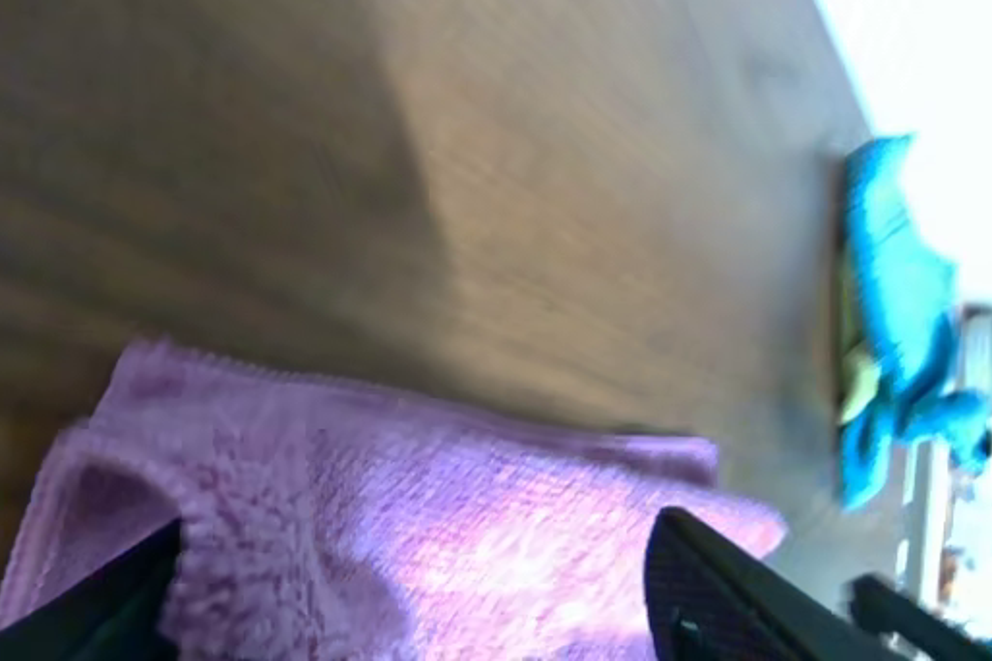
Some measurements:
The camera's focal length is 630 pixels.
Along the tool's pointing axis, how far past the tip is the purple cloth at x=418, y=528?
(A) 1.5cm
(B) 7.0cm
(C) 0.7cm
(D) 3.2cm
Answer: D
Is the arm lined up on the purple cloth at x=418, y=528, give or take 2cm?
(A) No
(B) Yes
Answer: A
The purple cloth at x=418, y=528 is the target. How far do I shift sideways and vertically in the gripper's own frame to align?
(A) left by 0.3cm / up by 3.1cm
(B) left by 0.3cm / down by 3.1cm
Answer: B
